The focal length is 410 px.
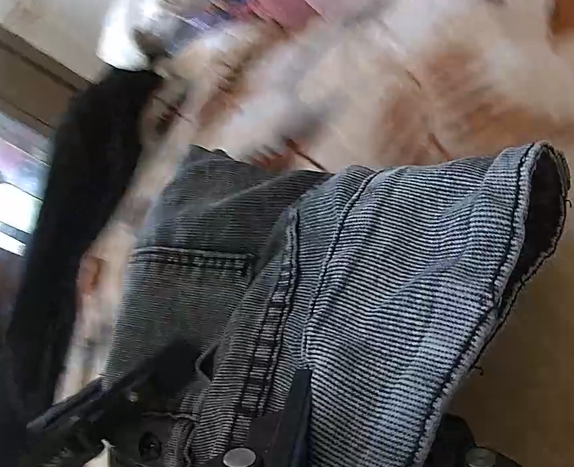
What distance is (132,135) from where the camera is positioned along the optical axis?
70.6 centimetres

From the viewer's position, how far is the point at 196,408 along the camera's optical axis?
6.55 inches

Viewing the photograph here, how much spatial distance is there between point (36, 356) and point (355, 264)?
25.03 inches

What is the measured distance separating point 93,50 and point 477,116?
1296mm

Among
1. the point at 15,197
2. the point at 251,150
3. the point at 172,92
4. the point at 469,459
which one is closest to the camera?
the point at 469,459

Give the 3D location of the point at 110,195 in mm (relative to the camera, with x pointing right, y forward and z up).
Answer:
(-296, 636, 67)

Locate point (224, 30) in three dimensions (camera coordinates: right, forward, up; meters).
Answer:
(-0.108, 0.587, 0.319)

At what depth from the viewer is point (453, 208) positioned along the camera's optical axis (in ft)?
0.347

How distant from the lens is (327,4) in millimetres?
481

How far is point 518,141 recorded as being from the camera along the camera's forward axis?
0.617 ft

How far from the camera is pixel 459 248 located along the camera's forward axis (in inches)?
3.80

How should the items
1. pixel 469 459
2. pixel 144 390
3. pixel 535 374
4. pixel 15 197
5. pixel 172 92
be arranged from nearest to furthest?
pixel 469 459, pixel 535 374, pixel 144 390, pixel 172 92, pixel 15 197

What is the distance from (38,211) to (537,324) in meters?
0.668

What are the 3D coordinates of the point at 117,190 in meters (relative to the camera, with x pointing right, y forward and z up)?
(-0.283, 0.636, 0.075)

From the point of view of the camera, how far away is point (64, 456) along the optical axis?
5.34 inches

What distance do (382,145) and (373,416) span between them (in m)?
0.211

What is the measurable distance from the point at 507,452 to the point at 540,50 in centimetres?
23.1

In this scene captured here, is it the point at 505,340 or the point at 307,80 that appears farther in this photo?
the point at 307,80

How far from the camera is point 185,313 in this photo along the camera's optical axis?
19.6 centimetres

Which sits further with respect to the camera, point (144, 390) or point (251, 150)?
point (251, 150)

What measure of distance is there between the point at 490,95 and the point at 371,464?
8.59 inches

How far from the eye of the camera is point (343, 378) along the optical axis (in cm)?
10.2

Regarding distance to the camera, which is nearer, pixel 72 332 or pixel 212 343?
pixel 212 343
